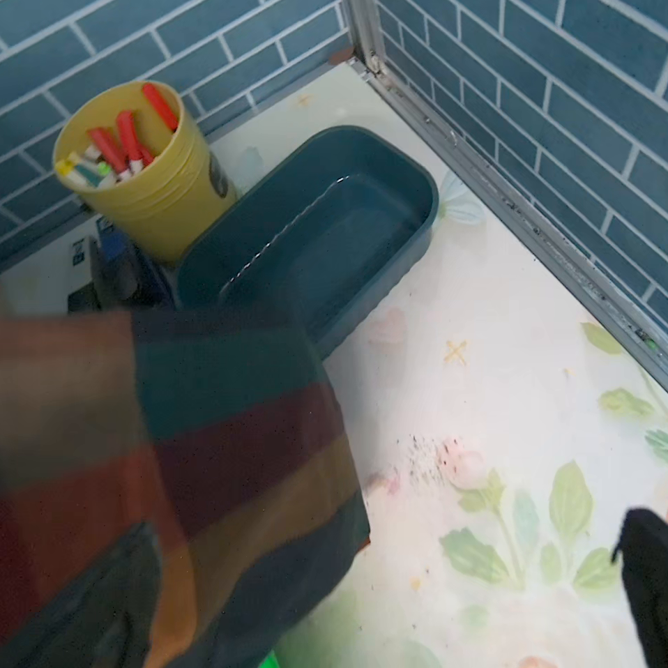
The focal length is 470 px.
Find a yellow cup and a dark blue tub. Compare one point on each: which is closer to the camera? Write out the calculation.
Yellow cup: at (146, 185), depth ≈ 39.8 cm
Dark blue tub: at (321, 236), depth ≈ 51.9 cm
Compare the depths: 39.8 < 51.9
Answer: yellow cup
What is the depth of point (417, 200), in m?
0.498
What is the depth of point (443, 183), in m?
0.535
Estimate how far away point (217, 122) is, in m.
0.648
